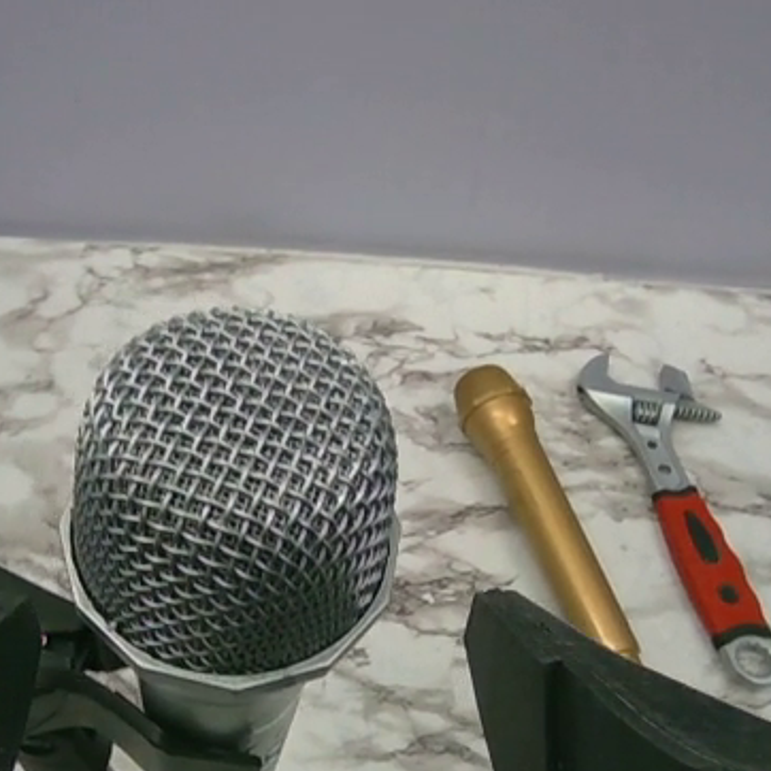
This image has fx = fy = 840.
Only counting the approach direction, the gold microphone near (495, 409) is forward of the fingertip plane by 13 in.
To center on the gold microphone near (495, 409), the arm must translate right.
